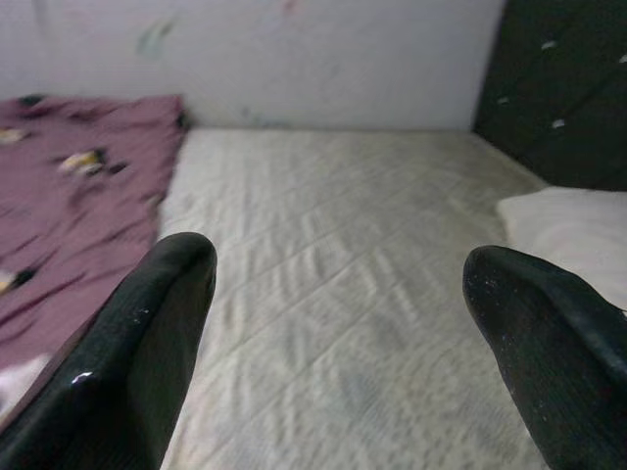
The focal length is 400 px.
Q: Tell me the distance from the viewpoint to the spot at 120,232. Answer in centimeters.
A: 78.1 cm.
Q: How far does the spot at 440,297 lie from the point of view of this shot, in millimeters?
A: 707 mm.
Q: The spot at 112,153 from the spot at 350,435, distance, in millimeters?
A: 989 mm.
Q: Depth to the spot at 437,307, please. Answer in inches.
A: 26.9 in.
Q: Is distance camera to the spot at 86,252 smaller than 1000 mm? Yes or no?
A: Yes.
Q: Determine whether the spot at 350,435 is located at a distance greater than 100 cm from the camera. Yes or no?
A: No.
